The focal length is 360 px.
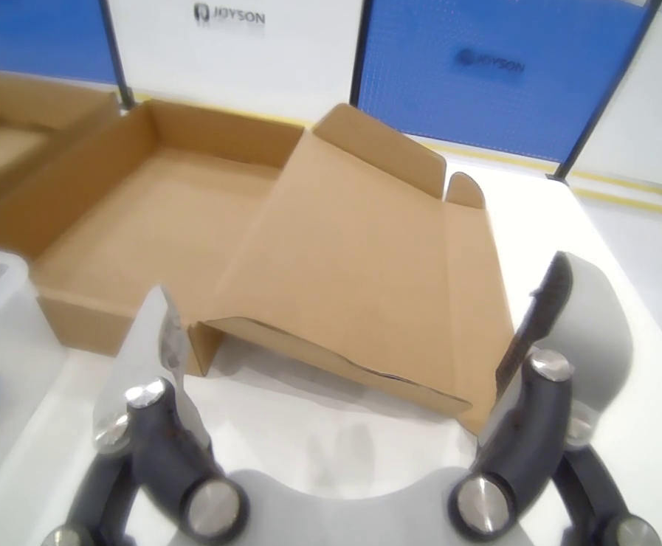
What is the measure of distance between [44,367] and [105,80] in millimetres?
2833

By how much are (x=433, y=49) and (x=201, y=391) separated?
2288 millimetres

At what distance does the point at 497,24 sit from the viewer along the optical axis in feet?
6.034

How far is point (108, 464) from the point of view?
80 millimetres

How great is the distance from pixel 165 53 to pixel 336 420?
8.671ft

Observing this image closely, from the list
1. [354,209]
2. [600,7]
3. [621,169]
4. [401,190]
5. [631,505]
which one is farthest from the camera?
[621,169]

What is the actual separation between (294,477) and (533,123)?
8.693 ft

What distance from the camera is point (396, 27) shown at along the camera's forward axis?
1.916 m

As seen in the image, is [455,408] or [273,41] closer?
[455,408]

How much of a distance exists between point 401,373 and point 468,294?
0.138 meters

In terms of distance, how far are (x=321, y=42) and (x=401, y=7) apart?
0.487 m

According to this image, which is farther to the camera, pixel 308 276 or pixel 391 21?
pixel 391 21

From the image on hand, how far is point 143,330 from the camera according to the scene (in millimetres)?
99

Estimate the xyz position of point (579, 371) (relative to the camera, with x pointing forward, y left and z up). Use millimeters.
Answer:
(76, -56, -23)

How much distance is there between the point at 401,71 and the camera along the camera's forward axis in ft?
6.788

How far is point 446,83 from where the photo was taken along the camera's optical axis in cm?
208.9

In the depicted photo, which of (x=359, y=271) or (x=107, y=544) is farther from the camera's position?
(x=359, y=271)

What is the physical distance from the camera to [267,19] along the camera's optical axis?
199.2cm

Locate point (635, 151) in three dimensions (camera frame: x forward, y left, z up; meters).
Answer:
(2.278, -2.158, 0.866)

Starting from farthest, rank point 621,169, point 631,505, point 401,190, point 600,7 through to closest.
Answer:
1. point 621,169
2. point 600,7
3. point 401,190
4. point 631,505

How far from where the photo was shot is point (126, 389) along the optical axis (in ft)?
0.282

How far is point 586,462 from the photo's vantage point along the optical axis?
0.247 feet

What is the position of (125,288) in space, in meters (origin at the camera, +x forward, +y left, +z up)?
(0.338, 0.187, -0.014)
